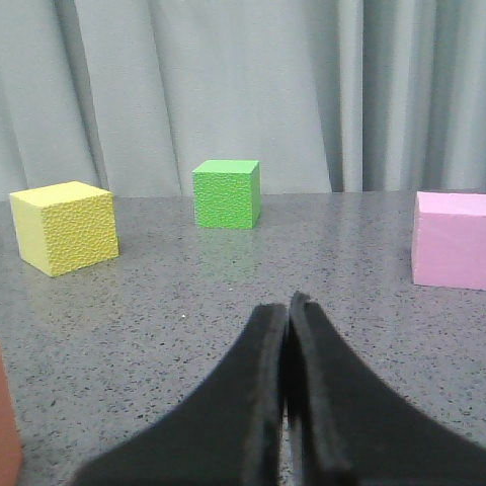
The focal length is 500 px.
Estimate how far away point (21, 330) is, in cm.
32.6
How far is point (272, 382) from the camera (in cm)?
8.4
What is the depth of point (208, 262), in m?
0.431
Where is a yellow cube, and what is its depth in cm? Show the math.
Position in the image: (64, 222)
Endpoints: (17, 237), (113, 219)
Size in the image = √((113 − 17)² + (237 − 219)²) = 98 px
Real size ≈ 8.1 cm
Depth = focal length × real size ÷ size in the image = 500 × 8.1 ÷ 98 = 41.3 cm
